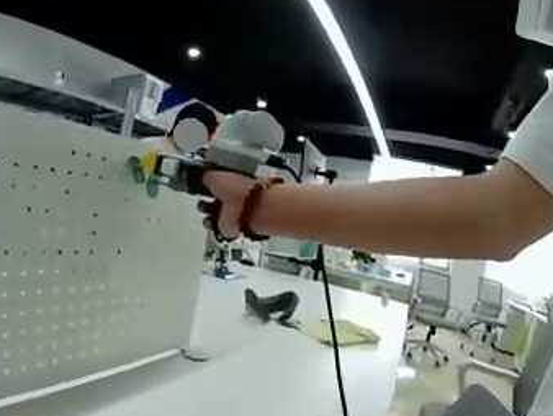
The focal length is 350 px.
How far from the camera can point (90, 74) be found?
2.93 meters

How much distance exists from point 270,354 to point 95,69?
3.35 meters

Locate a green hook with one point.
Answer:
(139, 176)

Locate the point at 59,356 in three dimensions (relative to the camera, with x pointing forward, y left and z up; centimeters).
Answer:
(37.3, 29.3, -19.7)

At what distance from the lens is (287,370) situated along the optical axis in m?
0.65

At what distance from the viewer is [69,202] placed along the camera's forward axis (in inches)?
15.05

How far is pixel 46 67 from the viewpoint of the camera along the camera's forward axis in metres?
2.45

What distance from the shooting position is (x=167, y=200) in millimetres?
555

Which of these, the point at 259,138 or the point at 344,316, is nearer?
the point at 259,138

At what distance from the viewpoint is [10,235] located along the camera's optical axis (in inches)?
12.08

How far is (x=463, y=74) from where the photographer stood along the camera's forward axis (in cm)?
320.9

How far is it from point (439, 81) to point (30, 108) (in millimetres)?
4159

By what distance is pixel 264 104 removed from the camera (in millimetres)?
5285

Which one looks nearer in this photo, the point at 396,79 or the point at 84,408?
the point at 84,408

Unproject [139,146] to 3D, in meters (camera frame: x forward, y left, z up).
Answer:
(0.485, 0.198, 0.098)

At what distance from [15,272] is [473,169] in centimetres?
625.9

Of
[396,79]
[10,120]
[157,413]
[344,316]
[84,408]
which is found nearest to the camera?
[10,120]

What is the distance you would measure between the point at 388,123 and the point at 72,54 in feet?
14.39

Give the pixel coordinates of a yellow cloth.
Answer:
[341, 336]
